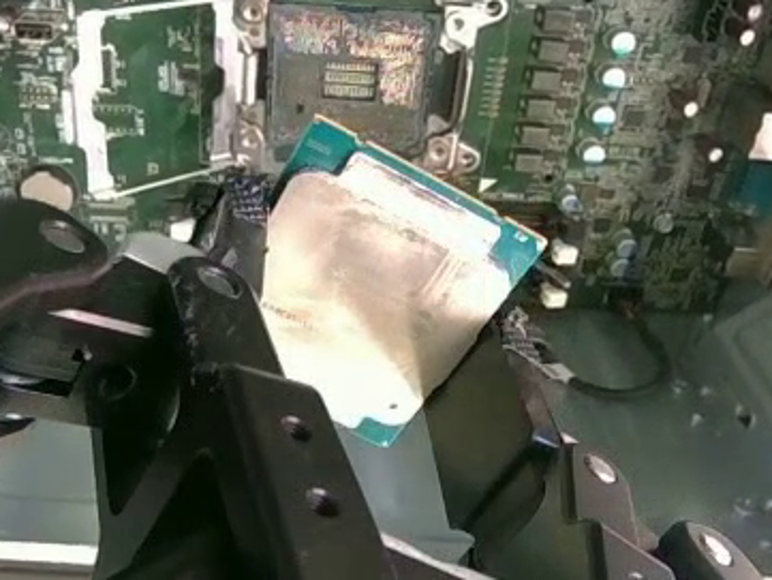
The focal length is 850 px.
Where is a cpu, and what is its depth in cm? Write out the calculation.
Pixel: (388, 304)
Opposite edges: (268, 230), (469, 347)
Size in the image = √((469 − 268)² + (347 − 230)²) = 233 px
True size ≈ 4.1 cm
Depth = focal length × true size ÷ size in the image = 850 × 4.1 ÷ 233 = 15.0 cm
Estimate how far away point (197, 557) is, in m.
0.076
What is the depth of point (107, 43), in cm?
29.8
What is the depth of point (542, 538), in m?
0.107
